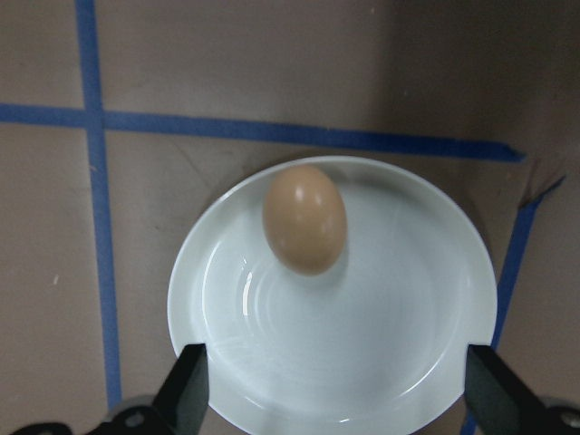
How far apart, point to point, are the white plate at (435, 344) and the spot at pixel (98, 207)?
A) 0.211 m B) 0.366 m
A) 0.211 m
How far apart, point to point, are the spot at pixel (249, 26) and the spot at pixel (193, 384)?
A) 0.278 m B) 0.162 m
B) 0.162 m
How far apart, point to point, are the spot at pixel (217, 311) and the spot at pixel (390, 403)?
A) 0.820 m B) 0.436 m C) 0.124 m D) 0.232 m
C) 0.124 m
How far apart, point to point, are the spot at pixel (71, 122) and the spot at pixel (244, 62)?
A) 0.068 m B) 0.048 m C) 0.097 m
C) 0.097 m
I want to know how far the white plate at (435, 344) is from the camera.
A) 0.474 m B) 0.251 m
B) 0.251 m
